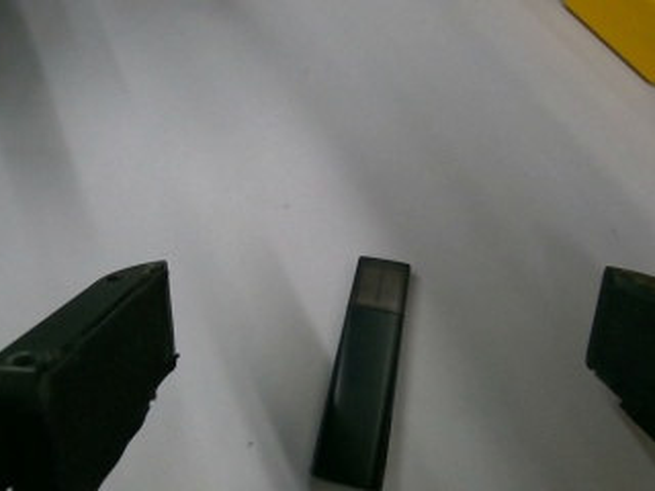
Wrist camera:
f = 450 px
From the look of it, the spot at pixel [613, 373] is 84 mm from the camera.
The camera's distance to the spot at pixel [308, 469] comes out to 119 mm.
From the viewpoint of this photo, the spot at pixel [95, 56] is 188 mm away.
The camera sees the spot at pixel [447, 207] at a depth of 146 mm.
The distance from the camera to the spot at pixel [205, 195] is 156 mm.
